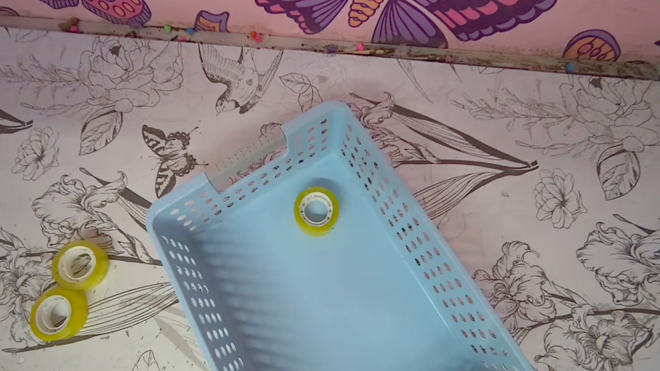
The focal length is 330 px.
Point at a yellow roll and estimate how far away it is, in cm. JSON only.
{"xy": [61, 309], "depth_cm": 35.6}
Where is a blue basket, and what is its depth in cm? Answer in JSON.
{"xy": [361, 307], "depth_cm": 34.8}
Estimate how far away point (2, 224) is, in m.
0.383
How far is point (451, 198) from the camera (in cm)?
37.6
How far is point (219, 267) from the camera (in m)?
0.363
